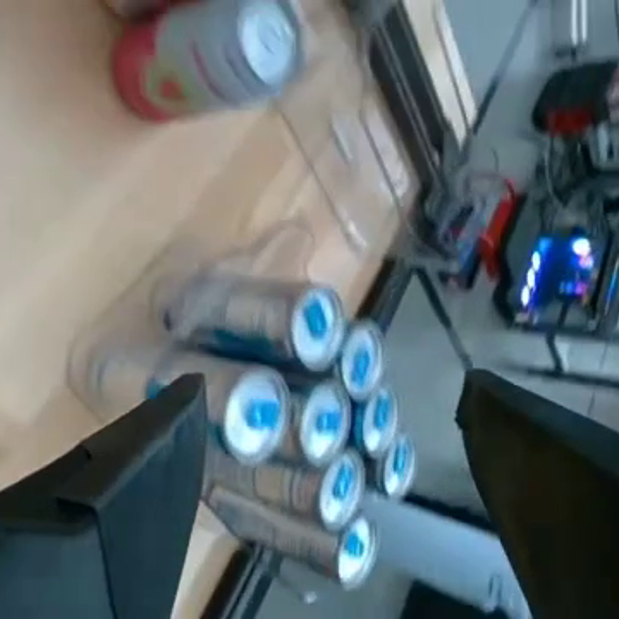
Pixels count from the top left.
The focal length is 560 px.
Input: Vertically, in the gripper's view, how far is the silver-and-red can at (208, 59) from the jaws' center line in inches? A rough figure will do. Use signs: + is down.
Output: -3
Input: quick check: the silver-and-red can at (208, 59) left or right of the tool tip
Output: left
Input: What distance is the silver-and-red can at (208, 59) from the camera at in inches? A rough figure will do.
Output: 12
